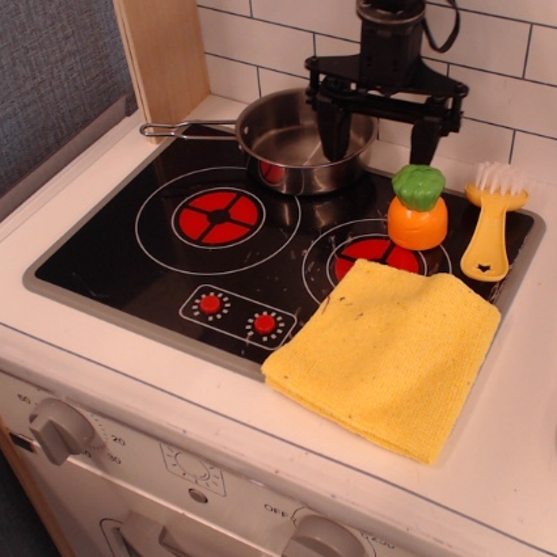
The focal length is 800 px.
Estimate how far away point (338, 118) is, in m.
0.508
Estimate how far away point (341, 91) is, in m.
0.507
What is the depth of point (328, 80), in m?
0.502
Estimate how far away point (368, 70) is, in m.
0.476
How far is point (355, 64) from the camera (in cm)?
49.5
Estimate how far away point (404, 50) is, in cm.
46.2
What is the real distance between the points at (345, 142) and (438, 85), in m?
0.085
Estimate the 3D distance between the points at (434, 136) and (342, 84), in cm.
7.1
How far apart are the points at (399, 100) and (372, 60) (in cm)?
3.8
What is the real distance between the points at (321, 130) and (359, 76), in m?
0.048
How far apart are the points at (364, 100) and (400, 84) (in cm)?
3.1
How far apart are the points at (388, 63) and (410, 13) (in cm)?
3.3
